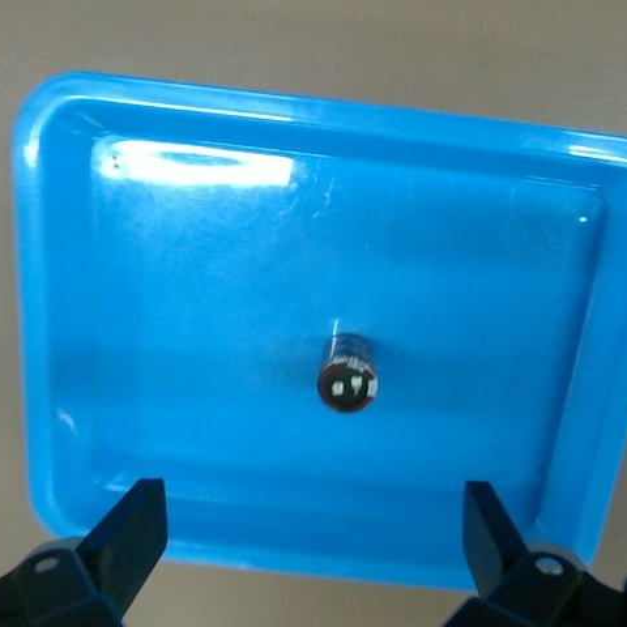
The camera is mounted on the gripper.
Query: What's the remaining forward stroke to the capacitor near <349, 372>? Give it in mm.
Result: about 88 millimeters
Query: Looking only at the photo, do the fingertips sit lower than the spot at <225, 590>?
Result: no
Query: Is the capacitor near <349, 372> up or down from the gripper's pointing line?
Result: up
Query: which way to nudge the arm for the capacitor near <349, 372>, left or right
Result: right
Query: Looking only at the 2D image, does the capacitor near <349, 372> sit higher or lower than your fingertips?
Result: higher
